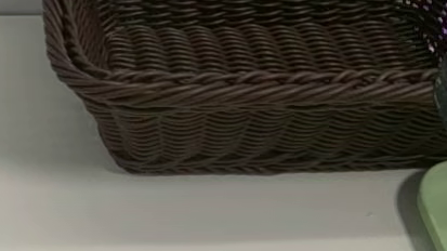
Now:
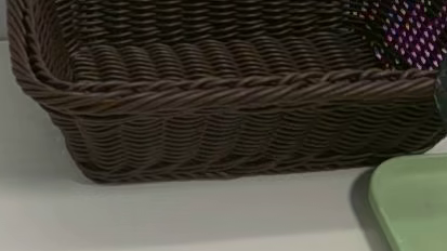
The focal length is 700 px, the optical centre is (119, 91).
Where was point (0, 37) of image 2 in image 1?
[35, 12]
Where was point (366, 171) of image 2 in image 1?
[415, 173]
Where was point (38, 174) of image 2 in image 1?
[69, 161]
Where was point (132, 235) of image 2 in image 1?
[165, 230]
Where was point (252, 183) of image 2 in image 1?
[293, 180]
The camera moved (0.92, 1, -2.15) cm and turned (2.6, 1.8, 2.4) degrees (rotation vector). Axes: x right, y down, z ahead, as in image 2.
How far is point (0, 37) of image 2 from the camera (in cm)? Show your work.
Match in image 1: (35, 12)
Lens distortion: small
With the camera's turn undone = (35, 12) rotated by (-2.6, -1.8, -2.4) degrees = (10, 48)
Parallax in y = 48 − 37 = 11 px
Pixels from centre = 48 − 91 = -43 px
Depth = (focal length × move down − pixels from centre × move ahead) ÷ parallax = (700 × 1 − (-43) × (-2.15)) ÷ 11 = (700 − 92.45) ÷ 11 = 607.55 ÷ 11 = 55.2 cm
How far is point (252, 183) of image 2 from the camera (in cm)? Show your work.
Match in image 1: (293, 180)
Lens distortion: small
With the camera's turn undone = (293, 180) rotated by (-2.6, -1.8, -2.4) degrees = (275, 205)
Parallax in x = 275 − 252 = 23 px
Pixels from centre = 275 − 119 = 156 px
Depth = (focal length × move right − pixels from centre × move ahead) ÷ parallax = (700 × 0.92 − 156 × (-2.15)) ÷ 23 = (644 − (-335.4)) ÷ 23 = 979.4 ÷ 23 = 42.6 cm
